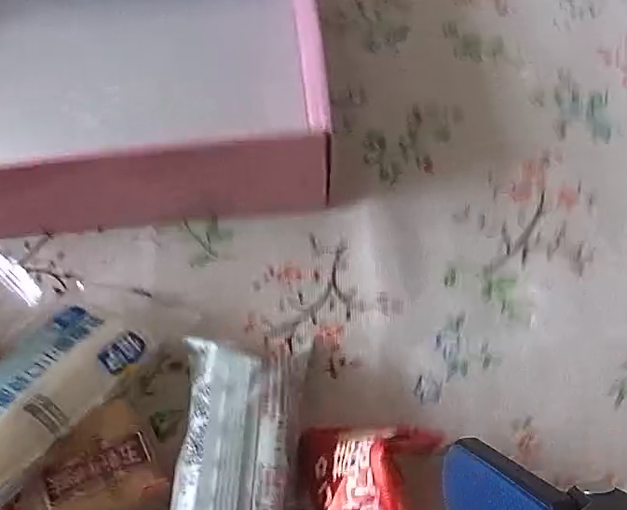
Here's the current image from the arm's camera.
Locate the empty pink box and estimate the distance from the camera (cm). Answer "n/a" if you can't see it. <70, 196>, 25.5 centimeters
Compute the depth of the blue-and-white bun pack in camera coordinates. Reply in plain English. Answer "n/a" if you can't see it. About 19.7 centimeters from the camera.
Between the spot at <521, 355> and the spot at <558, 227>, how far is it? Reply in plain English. About 6.0 centimeters.
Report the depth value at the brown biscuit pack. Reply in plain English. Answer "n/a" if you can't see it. Looks like 19.9 centimeters.
